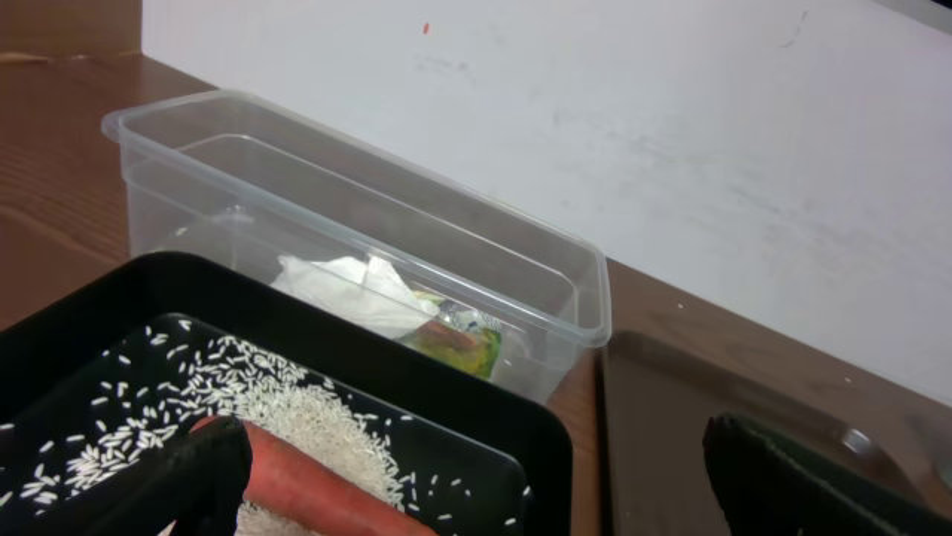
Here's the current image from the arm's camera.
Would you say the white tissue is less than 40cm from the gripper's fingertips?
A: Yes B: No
A: Yes
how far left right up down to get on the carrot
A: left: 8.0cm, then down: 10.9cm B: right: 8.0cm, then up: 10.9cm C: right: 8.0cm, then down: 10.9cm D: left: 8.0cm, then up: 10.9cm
A: left: 8.0cm, then down: 10.9cm
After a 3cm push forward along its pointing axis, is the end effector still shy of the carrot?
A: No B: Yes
B: Yes
